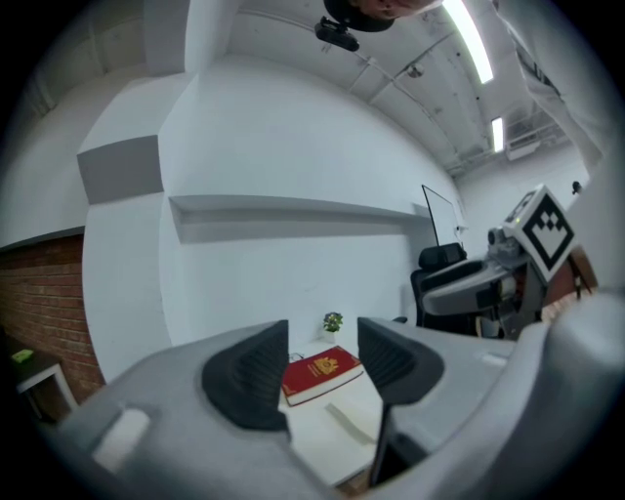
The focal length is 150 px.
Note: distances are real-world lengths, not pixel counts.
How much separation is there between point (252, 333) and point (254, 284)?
23.81 inches

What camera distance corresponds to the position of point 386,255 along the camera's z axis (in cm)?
106.5

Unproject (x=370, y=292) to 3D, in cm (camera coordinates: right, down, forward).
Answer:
(35.1, 29.1, 92.8)

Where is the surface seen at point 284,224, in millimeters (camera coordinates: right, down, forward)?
(-167, -125, 725)

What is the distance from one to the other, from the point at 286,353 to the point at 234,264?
1.968 ft

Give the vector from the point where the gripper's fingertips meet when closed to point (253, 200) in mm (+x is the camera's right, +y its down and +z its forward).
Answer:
(-275, -254, 456)

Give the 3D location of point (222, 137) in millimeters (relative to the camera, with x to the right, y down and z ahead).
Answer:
(-421, -493, 487)

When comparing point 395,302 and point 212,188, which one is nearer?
point 212,188

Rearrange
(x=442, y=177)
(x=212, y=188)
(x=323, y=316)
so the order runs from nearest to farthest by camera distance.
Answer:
(x=212, y=188) → (x=323, y=316) → (x=442, y=177)

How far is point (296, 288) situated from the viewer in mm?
701

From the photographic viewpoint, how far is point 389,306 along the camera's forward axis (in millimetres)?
1001

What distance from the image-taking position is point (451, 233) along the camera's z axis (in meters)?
1.254

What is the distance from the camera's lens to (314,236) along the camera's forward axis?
0.797 m

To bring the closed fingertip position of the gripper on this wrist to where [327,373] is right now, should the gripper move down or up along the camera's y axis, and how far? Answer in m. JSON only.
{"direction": "down", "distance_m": 0.340}

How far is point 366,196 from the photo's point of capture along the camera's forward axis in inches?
32.96

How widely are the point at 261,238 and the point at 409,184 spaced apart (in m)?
1.399

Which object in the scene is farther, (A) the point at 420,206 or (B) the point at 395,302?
(A) the point at 420,206

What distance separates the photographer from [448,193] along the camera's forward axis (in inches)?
84.68

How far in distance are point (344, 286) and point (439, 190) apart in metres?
2.281

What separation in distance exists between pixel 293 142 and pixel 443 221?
146.9 centimetres

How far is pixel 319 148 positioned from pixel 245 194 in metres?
0.510

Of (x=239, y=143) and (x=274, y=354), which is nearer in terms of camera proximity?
(x=274, y=354)

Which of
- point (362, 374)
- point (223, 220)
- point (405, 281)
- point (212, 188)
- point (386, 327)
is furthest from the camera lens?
point (405, 281)

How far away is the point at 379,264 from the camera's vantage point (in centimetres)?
101.0

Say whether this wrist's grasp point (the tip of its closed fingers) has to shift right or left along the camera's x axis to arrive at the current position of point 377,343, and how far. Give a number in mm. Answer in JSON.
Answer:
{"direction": "right", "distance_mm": 24}

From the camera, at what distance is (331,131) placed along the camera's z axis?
82.0 cm

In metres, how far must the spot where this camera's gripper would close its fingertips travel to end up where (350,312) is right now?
0.809
